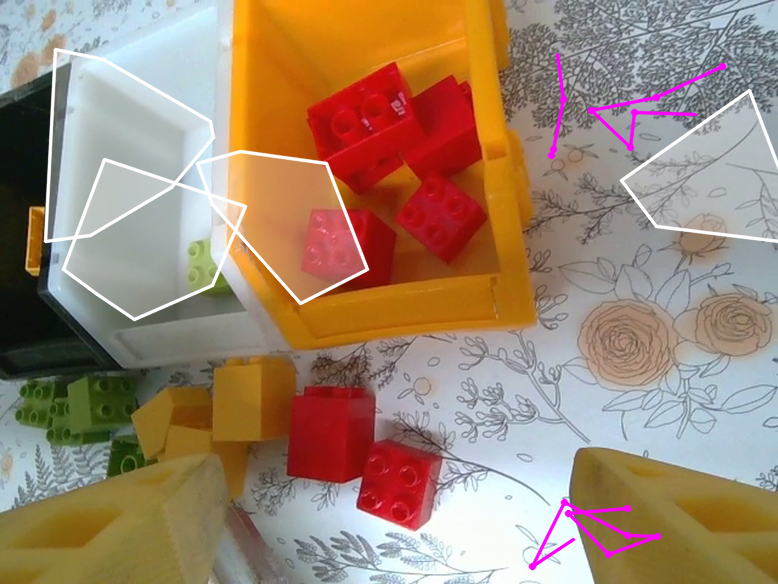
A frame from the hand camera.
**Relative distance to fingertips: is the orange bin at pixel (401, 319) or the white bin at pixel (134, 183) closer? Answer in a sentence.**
That's the orange bin.

